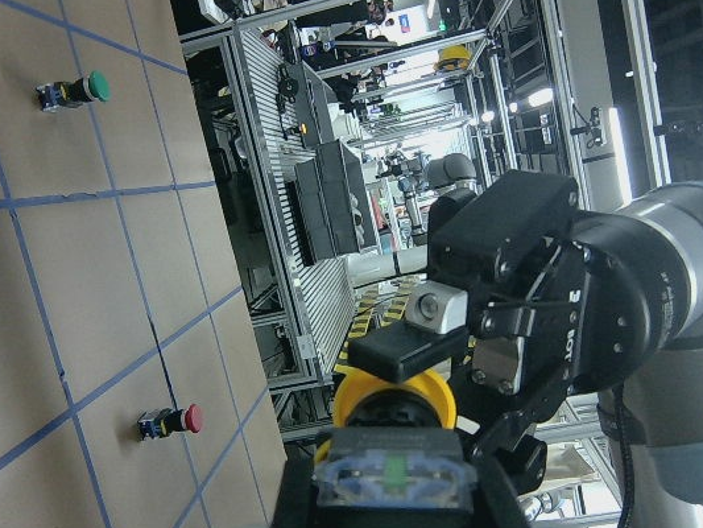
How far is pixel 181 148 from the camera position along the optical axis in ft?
3.908

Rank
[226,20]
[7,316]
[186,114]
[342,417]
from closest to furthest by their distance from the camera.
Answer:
[342,417]
[7,316]
[186,114]
[226,20]

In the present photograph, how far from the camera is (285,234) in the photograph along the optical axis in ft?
6.592

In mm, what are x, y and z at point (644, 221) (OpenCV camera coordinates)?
(143, -21, 302)

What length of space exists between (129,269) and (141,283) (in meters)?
0.033

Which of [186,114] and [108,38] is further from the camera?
[186,114]

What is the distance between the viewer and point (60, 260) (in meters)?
0.725

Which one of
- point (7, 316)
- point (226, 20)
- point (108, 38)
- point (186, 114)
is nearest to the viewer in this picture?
point (7, 316)

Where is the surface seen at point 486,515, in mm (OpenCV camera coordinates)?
(29, 54, 131)

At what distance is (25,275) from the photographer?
0.656m

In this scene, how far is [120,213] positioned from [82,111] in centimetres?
15.0

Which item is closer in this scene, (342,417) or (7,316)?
(342,417)

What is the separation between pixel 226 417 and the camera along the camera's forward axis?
1.140 metres

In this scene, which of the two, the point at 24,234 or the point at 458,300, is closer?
the point at 458,300

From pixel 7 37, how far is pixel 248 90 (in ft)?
3.949

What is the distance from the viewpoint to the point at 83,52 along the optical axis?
0.887 metres

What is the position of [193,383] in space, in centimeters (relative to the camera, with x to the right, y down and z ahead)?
(-26.7, 20.1, 102.4)

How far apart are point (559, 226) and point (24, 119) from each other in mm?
682

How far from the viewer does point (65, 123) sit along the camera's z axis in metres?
0.798

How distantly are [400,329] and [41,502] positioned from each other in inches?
22.37

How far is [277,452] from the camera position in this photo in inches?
55.49

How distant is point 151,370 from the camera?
887mm

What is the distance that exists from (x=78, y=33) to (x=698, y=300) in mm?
883
